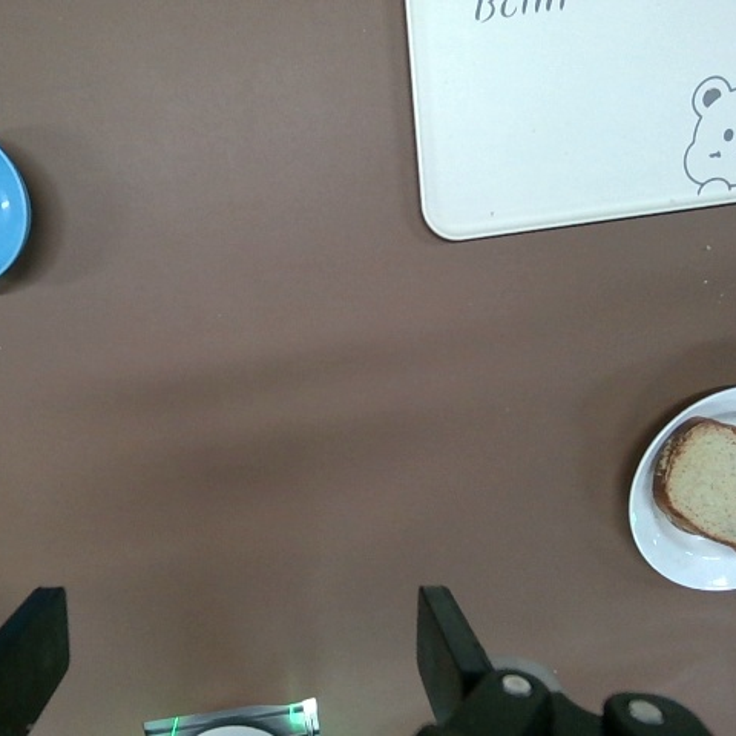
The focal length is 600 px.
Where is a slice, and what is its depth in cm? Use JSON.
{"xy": [719, 489], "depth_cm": 55.3}
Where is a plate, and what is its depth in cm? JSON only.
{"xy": [692, 560], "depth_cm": 61.2}
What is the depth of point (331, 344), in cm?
56.2
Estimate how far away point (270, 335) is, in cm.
55.7
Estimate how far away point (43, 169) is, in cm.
51.2
